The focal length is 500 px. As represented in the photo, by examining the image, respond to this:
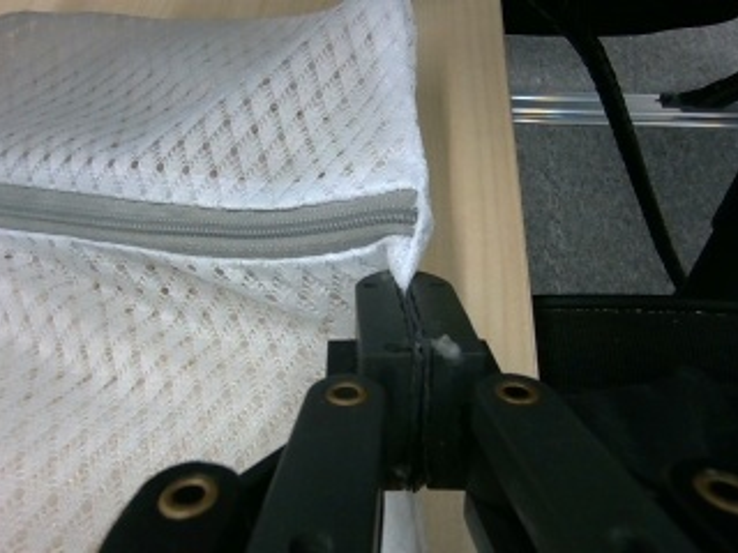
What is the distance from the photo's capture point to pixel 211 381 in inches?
4.54

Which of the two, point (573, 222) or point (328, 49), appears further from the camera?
point (573, 222)

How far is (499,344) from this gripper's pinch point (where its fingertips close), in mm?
32

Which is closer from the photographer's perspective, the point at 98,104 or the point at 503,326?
the point at 503,326

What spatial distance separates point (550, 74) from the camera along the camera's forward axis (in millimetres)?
1180

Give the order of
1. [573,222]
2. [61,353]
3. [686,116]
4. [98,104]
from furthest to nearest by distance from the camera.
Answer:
1. [686,116]
2. [573,222]
3. [98,104]
4. [61,353]

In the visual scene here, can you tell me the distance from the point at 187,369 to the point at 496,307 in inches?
3.17

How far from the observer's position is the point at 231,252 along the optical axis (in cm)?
12.7

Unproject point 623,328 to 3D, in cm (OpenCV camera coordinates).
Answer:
(13.9, 2.8, 27.5)

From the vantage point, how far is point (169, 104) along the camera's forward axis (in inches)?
6.77

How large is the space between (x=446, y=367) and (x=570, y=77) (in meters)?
1.284

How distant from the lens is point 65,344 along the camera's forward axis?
12.3 centimetres

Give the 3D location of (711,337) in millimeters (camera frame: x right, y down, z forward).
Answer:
(185, 33, 273)

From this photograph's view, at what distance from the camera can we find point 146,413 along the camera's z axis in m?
0.111

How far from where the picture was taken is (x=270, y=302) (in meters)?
0.124

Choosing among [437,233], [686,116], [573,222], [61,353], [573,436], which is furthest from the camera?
[686,116]

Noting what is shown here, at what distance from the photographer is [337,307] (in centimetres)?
12.1

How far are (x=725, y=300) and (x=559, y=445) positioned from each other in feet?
0.956

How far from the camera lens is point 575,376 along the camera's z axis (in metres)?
0.259

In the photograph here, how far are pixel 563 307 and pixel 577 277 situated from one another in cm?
70.6

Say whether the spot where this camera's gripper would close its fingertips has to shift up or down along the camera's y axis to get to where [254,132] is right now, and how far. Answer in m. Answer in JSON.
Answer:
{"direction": "up", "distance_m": 0.054}

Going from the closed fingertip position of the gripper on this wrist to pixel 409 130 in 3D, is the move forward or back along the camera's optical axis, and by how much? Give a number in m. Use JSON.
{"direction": "forward", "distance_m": 0.033}

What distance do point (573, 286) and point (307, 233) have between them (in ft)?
2.896

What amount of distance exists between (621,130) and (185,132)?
116.3cm

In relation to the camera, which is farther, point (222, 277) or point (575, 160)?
point (575, 160)

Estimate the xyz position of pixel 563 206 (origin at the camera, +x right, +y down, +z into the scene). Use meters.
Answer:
(0.390, -0.141, 1.010)

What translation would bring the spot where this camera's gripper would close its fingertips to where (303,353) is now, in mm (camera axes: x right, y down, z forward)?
(-23, 11, 5)
